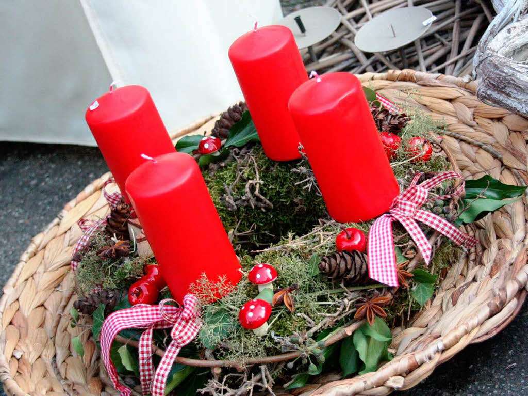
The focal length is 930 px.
Query: Let me know whether the pine cone at x=346, y=267 is farther from the camera than 1.2 meters.
Result: no
Query: Estimate the real-world distance between the star anise pod at x=372, y=307 and the red pillar candle at x=181, y=222. I need it in m.
Result: 0.145 meters
Query: Say the depth of the decorative red mushroom at x=256, y=315. I need it in m.
Result: 0.635 meters
Query: Which of these two is further from the camera: the metal disc at x=400, y=26, the checkered ribbon knot at x=408, y=220?
Result: the metal disc
Query: camera to the point at x=308, y=280 distance pls
I need it in m.
Result: 0.667 meters
Query: the depth at the red pillar candle at x=181, y=222? I need it in m.
Result: 0.649 meters
Query: Out of the star anise pod at x=372, y=307 and the point at x=199, y=109, which is closer in?
Result: the star anise pod at x=372, y=307
Query: How far away does the point at x=449, y=33 sit from the point where this was shot? I need it in m.
Result: 1.042 meters
